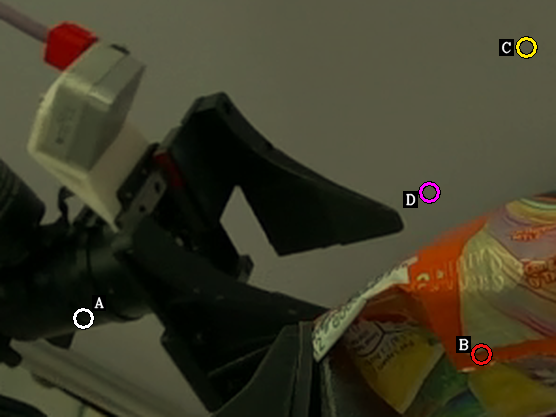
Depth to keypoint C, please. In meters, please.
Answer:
0.696
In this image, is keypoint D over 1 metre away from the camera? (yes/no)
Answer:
No
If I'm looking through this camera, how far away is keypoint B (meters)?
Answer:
0.111
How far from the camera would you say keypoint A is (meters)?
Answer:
0.369
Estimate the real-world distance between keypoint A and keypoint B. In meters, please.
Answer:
0.289
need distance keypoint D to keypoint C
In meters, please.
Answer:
0.190
